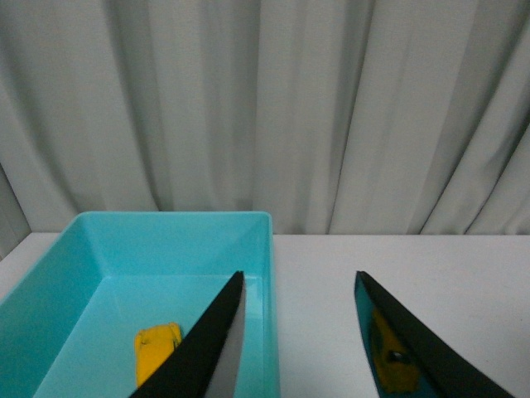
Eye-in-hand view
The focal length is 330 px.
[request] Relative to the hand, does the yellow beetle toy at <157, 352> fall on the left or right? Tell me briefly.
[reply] Looks like left.
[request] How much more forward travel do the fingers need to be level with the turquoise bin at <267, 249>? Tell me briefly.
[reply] Roughly 8.5 inches.
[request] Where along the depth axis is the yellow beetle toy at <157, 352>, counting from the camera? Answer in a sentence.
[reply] The yellow beetle toy at <157, 352> sits about 12.4 inches away.
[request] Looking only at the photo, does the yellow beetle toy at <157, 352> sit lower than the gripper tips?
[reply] Yes.
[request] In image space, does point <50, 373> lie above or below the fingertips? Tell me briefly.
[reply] Point <50, 373> appears below the fingertips in the picture.
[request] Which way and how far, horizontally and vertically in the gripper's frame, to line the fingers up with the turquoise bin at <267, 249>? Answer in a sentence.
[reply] In the tool frame, pointing the fingers straight at the turquoise bin at <267, 249> calls for a shift of 0.2 inches left and 6.2 inches down.
